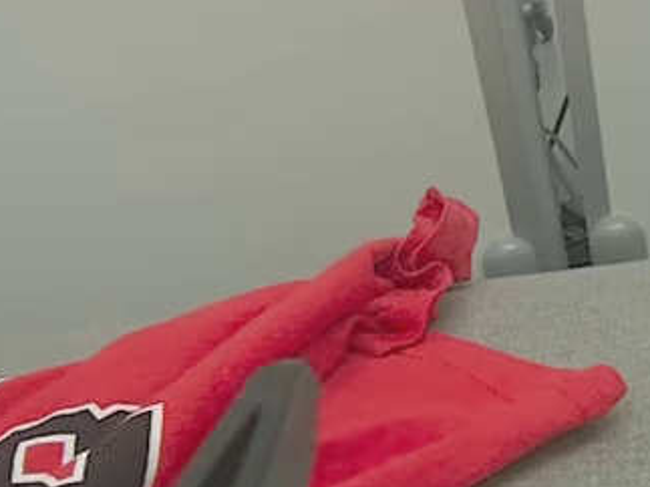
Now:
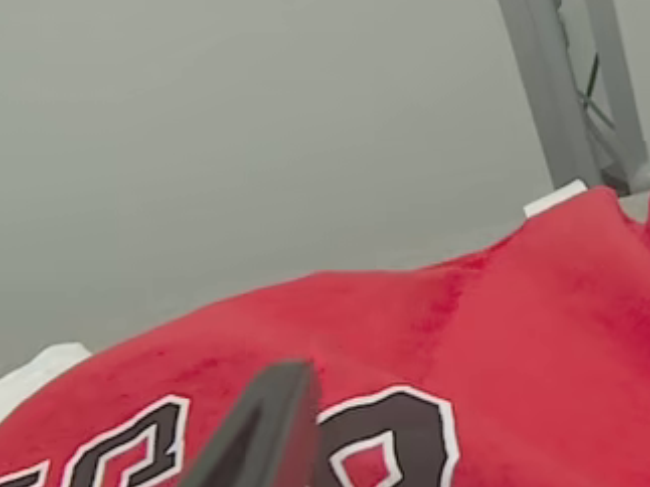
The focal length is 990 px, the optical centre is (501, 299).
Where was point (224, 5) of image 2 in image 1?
[182, 9]
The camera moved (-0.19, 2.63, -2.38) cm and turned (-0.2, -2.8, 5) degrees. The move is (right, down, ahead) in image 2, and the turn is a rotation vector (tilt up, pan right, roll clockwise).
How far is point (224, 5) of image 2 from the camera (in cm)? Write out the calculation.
In image 1: (182, 9)
Lens distortion: small
With the camera's turn undone = (182, 9) rotated by (0.2, 2.8, -5) degrees = (211, 36)
Disparity in y = 36 - 5 = 31 px
Pixels from centre = 36 - 299 = -263 px
Depth = (focal length × move down - pixels from centre × move ahead) / disparity = (990 × 2.63 - (-263) × (-2.38)) / 31 = (2603.7 - 625.94) / 31 = 1977.76 / 31 = 63.8 cm
